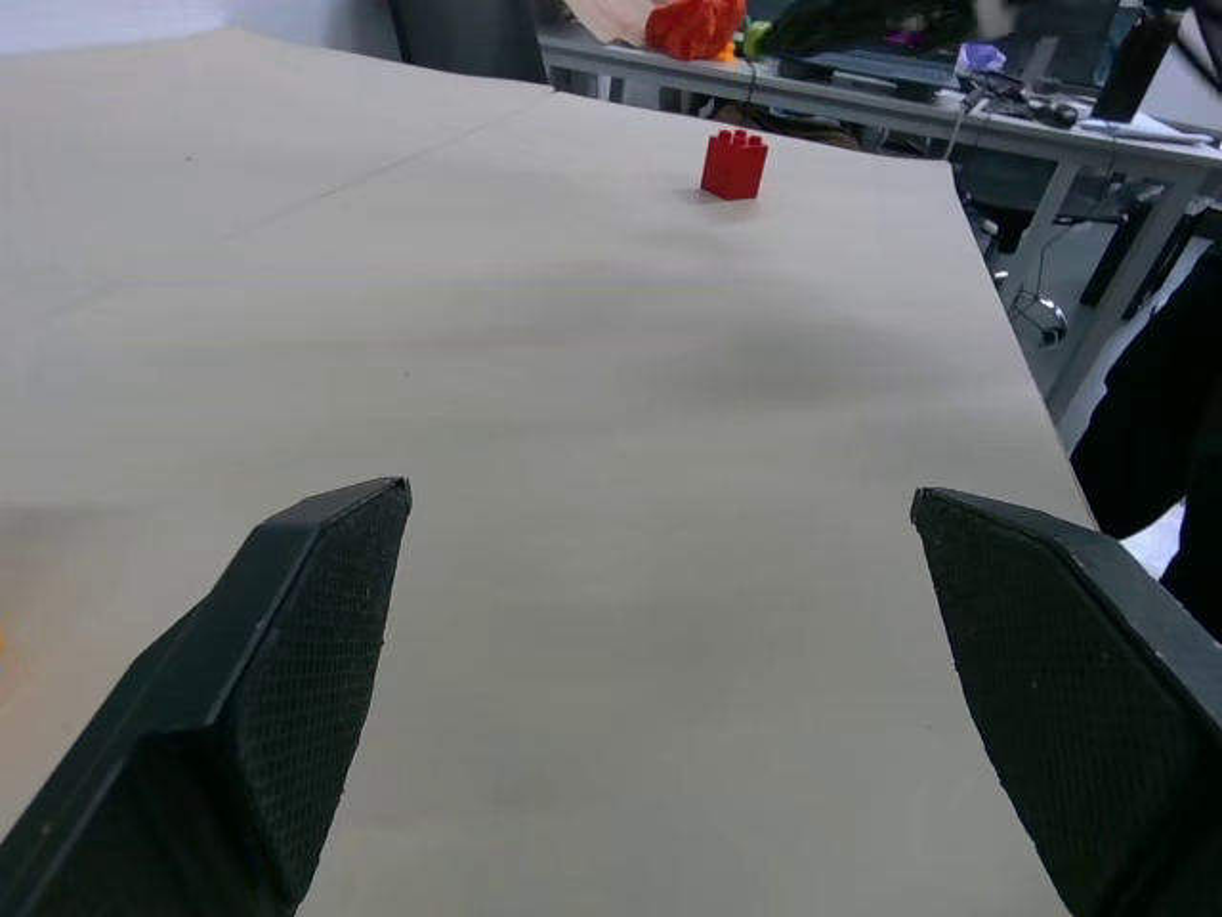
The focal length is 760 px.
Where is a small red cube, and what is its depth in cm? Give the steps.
Pixel: (736, 157)
Edges: (727, 199), (741, 130)
Apparent span = √((741 - 727)² + (199 - 130)²) = 70 px
Actual span ≈ 4.7 cm
Depth = focal length × actual span / apparent span = 760 × 4.7 / 70 = 51.0 cm
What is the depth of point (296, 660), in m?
0.066
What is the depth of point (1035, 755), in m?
0.074
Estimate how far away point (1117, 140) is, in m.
1.047
